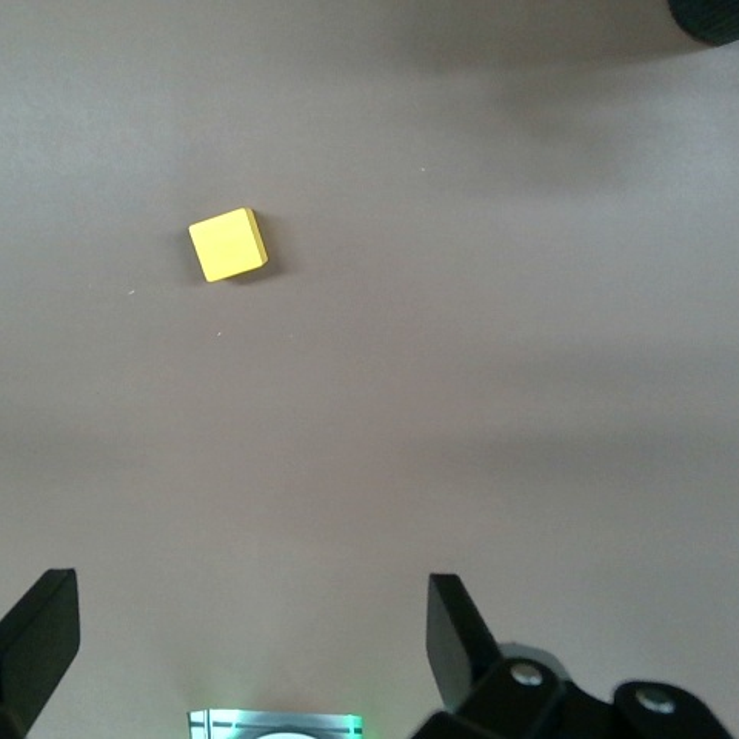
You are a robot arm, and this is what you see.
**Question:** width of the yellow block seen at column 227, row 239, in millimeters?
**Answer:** 54mm

